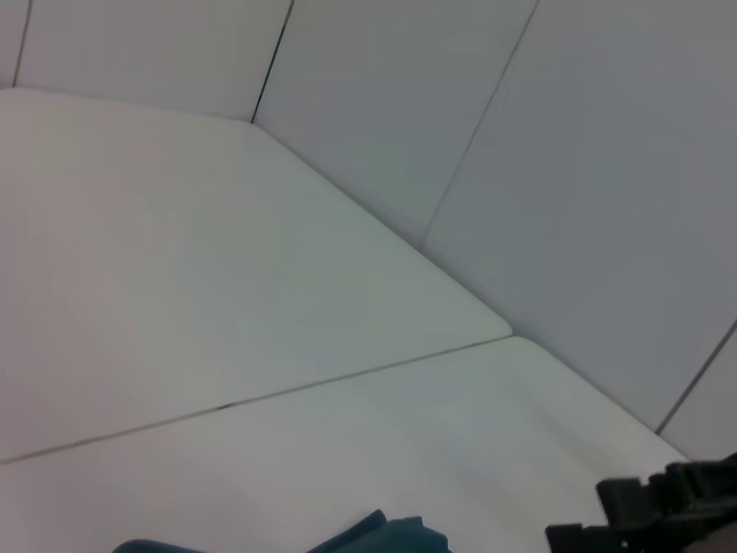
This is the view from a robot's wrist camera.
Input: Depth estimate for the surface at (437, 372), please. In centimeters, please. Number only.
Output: 70.1
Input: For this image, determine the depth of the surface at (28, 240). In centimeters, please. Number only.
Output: 60.8
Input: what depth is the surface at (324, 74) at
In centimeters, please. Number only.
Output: 106.8
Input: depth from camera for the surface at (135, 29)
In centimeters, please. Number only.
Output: 94.8
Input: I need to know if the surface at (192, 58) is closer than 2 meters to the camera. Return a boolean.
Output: True
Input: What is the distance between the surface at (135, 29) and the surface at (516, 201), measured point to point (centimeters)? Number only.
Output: 55.4
